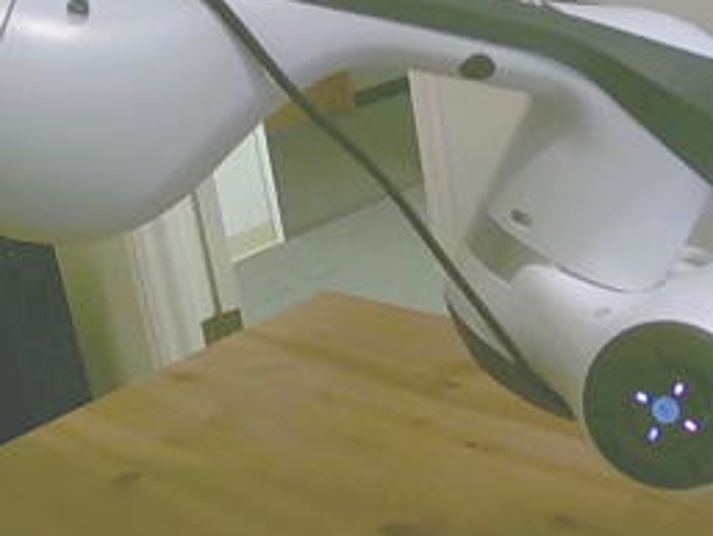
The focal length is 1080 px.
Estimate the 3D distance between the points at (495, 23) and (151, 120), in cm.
13.7
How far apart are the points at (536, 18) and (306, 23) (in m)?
0.095
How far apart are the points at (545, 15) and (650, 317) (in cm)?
12.9
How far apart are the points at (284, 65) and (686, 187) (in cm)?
18.0
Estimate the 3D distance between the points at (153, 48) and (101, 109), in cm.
2.8
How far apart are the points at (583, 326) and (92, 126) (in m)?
0.204
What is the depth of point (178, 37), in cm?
38.6
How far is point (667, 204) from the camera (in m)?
0.466
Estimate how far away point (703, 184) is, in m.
0.472
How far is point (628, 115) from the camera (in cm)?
45.2
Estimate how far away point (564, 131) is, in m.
0.466
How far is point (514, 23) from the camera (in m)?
0.432
